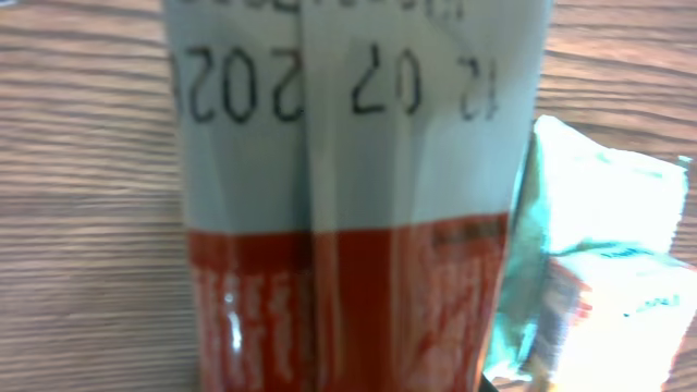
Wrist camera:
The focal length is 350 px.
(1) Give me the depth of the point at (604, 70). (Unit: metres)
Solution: around 0.167 metres
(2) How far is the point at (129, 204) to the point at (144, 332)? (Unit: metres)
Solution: around 0.057 metres
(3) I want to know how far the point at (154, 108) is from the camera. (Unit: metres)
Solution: around 0.135 metres
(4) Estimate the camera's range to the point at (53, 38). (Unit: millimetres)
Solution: around 125 millimetres
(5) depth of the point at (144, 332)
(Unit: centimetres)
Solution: around 15.2 centimetres
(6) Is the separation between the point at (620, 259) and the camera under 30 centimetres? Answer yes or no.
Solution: yes
